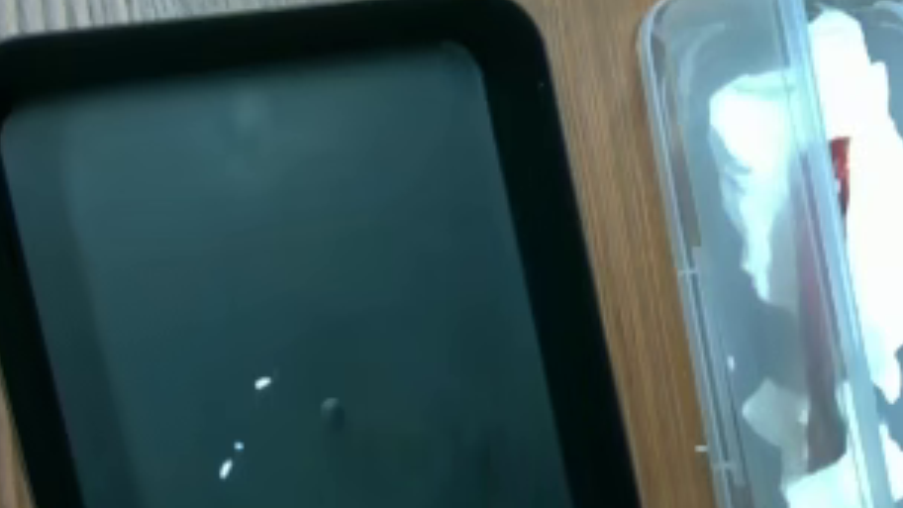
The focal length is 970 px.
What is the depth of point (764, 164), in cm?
36.7
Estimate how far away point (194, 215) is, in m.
0.33
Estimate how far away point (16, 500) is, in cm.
30.2
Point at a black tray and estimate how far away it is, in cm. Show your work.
Location: (268, 197)
Endpoints: (25, 453), (600, 333)
Span in the image = sqrt((600 - 25)**2 + (453 - 333)**2) = 587 px
True span ~ 19.8 cm
Distance from the camera = focal length * true span / span in the image = 970 * 19.8 / 587 = 32.7 cm
